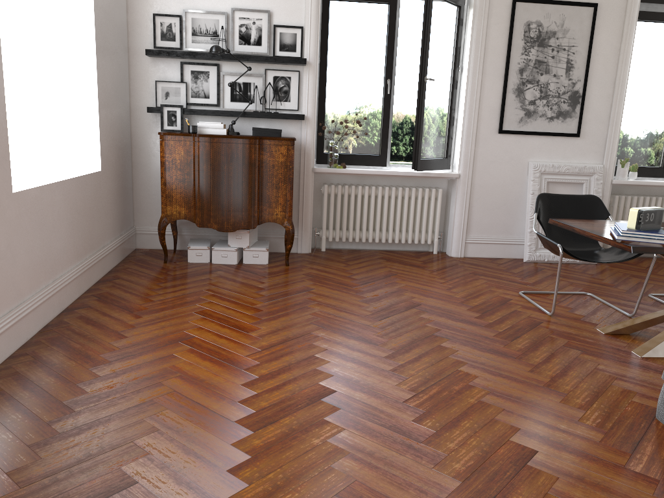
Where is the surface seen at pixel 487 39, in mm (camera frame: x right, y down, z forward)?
(1575, -2238, 5805)

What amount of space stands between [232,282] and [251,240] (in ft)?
2.63

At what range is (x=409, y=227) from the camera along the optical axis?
632cm

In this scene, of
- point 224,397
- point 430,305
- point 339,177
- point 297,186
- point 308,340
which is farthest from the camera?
point 339,177

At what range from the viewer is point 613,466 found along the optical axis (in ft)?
7.81

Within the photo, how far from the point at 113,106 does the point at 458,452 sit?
423 centimetres

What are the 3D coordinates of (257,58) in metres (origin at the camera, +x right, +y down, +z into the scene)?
(-0.72, -1.94, 5.49)

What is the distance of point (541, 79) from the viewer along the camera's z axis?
19.5ft

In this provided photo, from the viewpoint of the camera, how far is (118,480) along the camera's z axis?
2138 millimetres

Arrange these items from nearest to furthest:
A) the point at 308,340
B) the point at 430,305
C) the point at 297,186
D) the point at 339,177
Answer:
1. the point at 308,340
2. the point at 430,305
3. the point at 297,186
4. the point at 339,177

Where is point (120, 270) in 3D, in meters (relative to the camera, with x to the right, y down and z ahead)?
(-1.87, 0.08, 5.08)

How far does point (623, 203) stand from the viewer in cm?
645

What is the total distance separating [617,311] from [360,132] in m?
3.11

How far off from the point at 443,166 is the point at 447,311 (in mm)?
2330

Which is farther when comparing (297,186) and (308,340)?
(297,186)

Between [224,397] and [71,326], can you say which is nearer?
[224,397]

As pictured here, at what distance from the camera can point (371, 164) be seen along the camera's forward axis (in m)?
6.25

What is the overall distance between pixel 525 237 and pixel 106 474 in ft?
16.6

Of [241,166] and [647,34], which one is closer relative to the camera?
[241,166]

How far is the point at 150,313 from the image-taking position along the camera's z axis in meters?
3.99

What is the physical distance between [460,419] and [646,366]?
1.50m

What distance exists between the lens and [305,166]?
5.90 m

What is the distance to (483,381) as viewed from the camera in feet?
10.3
